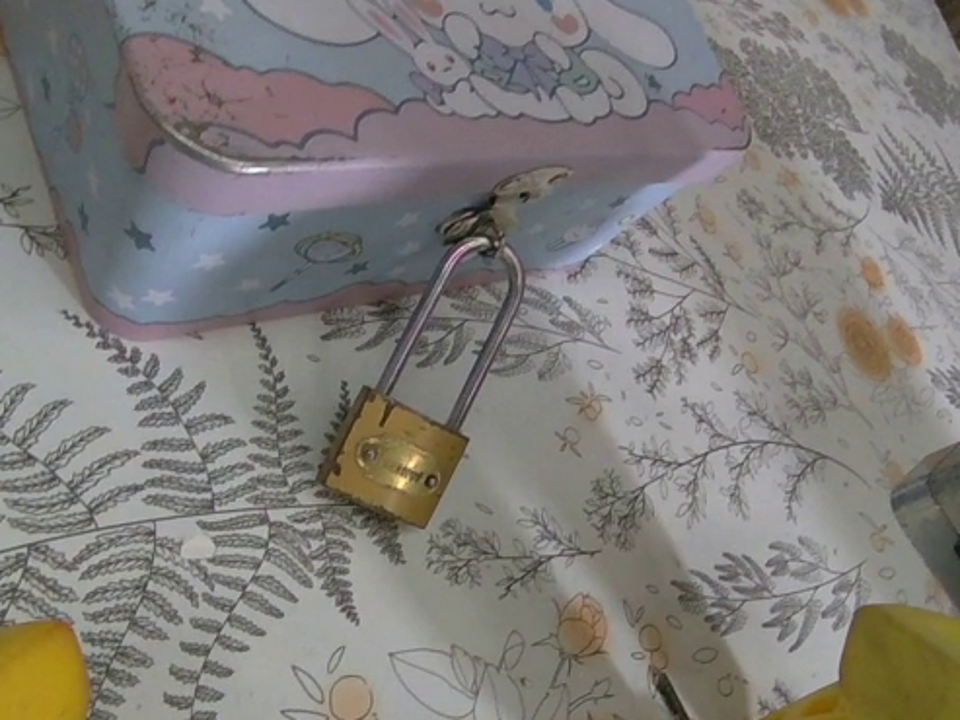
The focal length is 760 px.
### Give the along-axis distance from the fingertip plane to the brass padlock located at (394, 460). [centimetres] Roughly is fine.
8 centimetres ahead.

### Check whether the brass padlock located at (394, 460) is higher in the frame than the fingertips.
Yes.

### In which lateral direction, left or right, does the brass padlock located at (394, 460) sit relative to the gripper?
Left, judging by the image.

